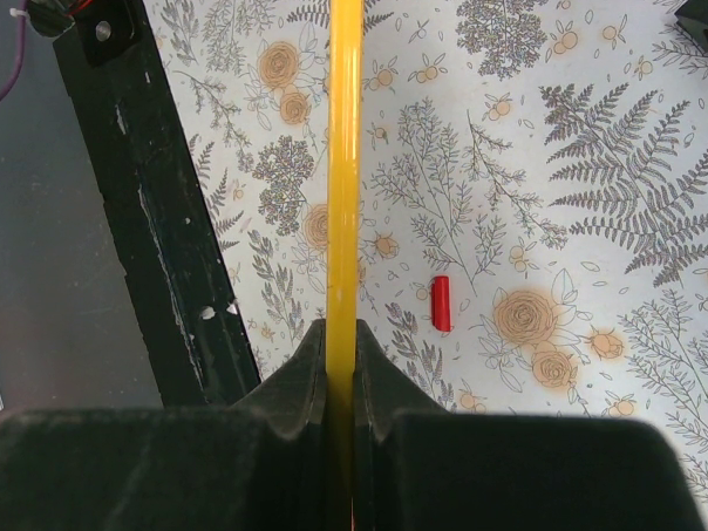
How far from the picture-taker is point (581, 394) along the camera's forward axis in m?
0.326

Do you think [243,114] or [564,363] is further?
[243,114]

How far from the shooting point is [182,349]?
1.477 ft

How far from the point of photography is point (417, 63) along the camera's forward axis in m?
0.353

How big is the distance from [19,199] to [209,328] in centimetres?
29.9

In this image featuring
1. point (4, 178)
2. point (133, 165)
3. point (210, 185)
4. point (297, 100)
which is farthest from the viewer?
point (4, 178)

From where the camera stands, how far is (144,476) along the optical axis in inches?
1.22

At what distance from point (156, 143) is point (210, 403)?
259mm

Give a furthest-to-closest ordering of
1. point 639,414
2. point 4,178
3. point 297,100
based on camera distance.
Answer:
1. point 4,178
2. point 297,100
3. point 639,414

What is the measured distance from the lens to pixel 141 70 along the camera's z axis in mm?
450

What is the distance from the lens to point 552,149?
32.4 cm

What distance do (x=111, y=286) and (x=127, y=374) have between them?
0.094 metres

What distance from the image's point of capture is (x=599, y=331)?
1.050ft

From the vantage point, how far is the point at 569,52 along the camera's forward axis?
317mm

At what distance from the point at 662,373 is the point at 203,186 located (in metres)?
0.397

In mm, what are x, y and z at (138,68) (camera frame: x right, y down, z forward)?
(-213, -195, 451)

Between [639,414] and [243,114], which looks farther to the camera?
[243,114]

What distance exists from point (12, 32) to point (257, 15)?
12.88 inches

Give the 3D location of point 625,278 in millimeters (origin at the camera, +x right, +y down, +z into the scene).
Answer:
(184, 9, 313)

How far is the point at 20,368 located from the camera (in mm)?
542

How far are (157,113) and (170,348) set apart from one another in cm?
23.3

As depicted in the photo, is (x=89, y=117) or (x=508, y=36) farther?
(x=89, y=117)

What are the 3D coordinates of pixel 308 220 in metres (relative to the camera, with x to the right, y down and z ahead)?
(-0.039, -0.038, 0.393)
